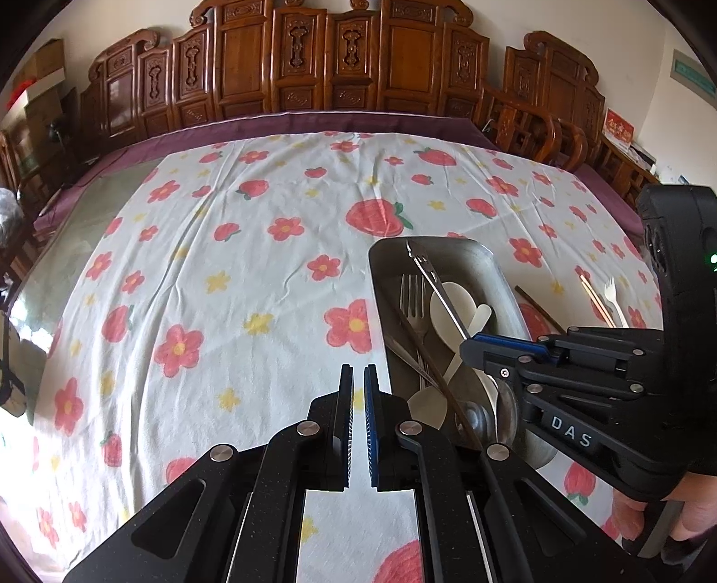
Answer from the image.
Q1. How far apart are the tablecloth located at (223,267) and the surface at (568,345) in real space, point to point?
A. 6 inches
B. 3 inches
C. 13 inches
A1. C

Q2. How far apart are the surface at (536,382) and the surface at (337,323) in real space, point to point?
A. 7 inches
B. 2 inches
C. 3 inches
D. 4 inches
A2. A

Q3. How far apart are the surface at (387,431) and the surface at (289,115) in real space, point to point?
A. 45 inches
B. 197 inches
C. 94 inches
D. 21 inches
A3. A

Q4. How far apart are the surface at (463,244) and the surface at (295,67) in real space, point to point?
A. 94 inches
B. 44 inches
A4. B

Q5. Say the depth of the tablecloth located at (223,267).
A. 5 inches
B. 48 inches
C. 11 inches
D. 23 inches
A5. C

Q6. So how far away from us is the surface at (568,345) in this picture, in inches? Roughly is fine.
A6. 5 inches

